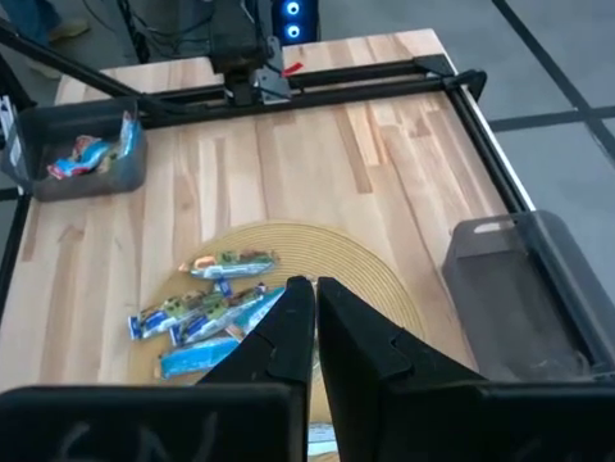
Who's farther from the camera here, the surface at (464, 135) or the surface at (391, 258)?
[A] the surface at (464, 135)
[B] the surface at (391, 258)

[A]

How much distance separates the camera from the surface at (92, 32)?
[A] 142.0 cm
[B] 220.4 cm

[B]

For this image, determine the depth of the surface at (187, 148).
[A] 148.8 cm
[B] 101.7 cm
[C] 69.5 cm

[C]

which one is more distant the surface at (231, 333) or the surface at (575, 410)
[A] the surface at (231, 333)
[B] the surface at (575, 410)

[A]

